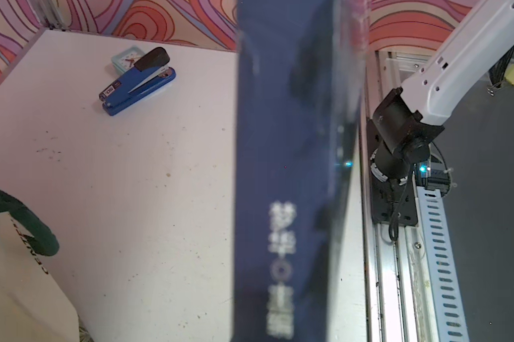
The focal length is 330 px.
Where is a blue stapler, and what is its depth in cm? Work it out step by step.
Position in the image: (149, 75)
Edge pixels: (102, 103), (169, 60)
Span in the image = √((169 − 102)² + (103 − 60)²) = 80 px
Actual span ≈ 14.3 cm
Depth = focal length × actual span ÷ span in the image = 330 × 14.3 ÷ 80 = 59.0 cm
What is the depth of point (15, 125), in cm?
59.5
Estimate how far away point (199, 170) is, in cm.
55.9
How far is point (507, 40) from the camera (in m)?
0.373
